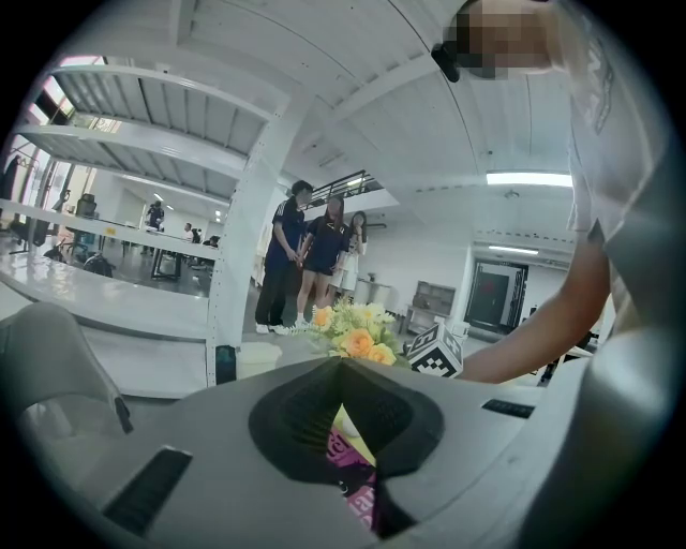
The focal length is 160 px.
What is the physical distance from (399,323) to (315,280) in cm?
252.9

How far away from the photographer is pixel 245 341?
1.328 meters

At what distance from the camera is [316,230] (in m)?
1.911

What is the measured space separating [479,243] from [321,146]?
23.501 feet

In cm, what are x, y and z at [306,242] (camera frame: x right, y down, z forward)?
(-45.9, -36.5, 194.1)

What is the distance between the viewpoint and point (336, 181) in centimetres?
515.4

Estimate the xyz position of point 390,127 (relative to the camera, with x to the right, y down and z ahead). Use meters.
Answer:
(0.582, -1.790, 1.544)

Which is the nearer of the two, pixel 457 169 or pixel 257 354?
pixel 257 354

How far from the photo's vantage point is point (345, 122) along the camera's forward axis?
1603 mm

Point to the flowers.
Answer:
(357, 332)

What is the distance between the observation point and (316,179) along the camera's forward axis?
26.163 ft

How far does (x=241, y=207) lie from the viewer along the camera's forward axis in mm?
1089

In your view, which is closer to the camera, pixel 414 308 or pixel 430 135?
pixel 430 135

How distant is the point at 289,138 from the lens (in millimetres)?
1218

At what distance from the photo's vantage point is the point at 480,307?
15.619 feet

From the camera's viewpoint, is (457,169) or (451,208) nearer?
(457,169)

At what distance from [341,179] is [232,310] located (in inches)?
205.51

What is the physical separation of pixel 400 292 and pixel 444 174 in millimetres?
2872
